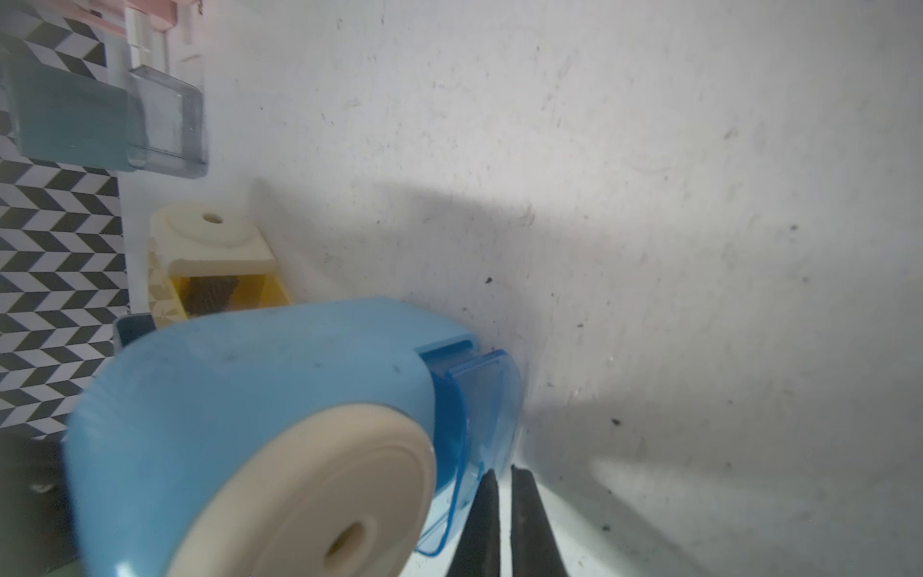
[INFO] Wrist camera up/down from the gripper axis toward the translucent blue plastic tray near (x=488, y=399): Up
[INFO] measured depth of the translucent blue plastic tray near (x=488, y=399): 96 mm
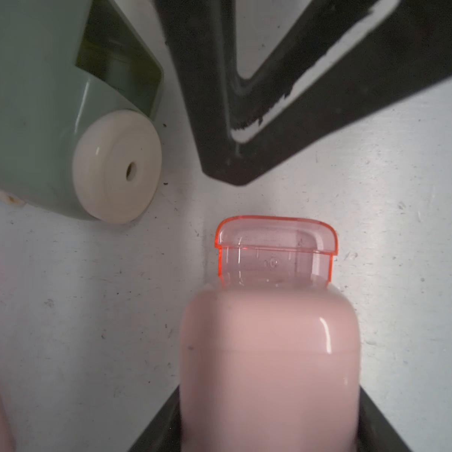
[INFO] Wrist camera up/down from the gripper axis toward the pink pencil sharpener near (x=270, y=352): Up
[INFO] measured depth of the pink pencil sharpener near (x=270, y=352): 69 mm
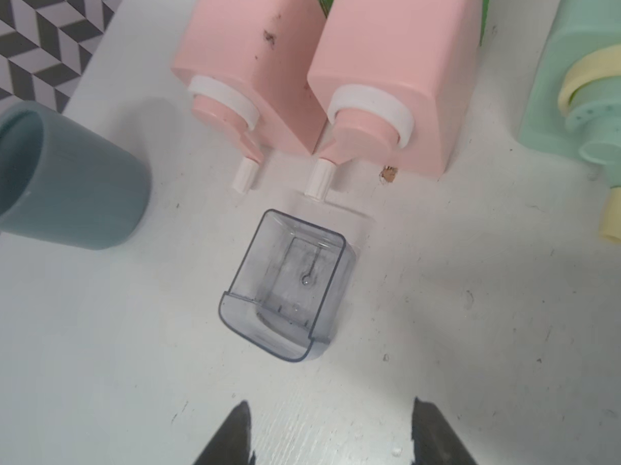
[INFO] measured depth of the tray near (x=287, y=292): 196 mm
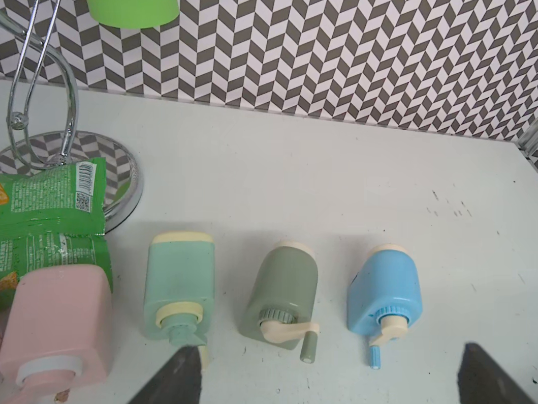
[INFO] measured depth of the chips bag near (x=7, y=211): 288 mm
